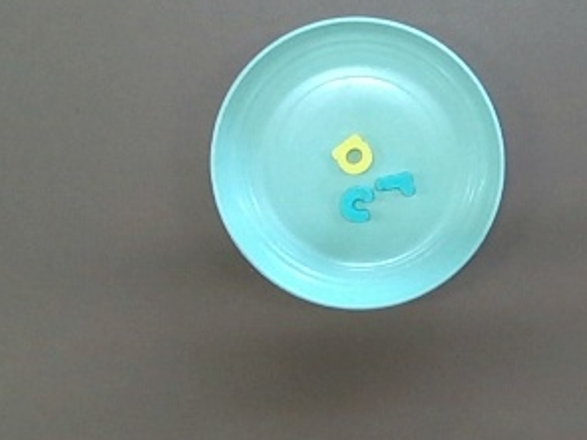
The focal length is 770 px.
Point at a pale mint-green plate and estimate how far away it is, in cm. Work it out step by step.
Position in the image: (341, 78)
Endpoints: (211, 163), (504, 163)
Apparent size = 504 - 211 = 293 px
Physical size: about 19.6 cm
Distance = focal length * physical size / apparent size = 770 * 19.6 / 293 = 51.5 cm
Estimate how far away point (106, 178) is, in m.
0.548
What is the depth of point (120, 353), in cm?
56.9
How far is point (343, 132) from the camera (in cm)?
53.4
